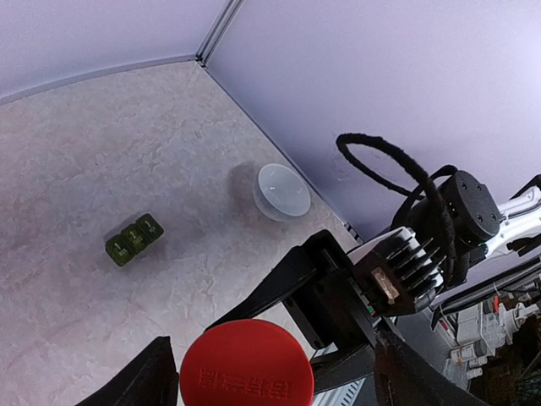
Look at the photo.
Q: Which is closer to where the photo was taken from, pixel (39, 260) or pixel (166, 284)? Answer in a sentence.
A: The nearer one is pixel (39, 260).
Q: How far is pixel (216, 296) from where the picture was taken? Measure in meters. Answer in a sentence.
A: The depth is 0.446 m.
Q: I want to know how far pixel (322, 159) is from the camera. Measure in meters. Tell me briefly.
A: Estimated at 0.769 m.
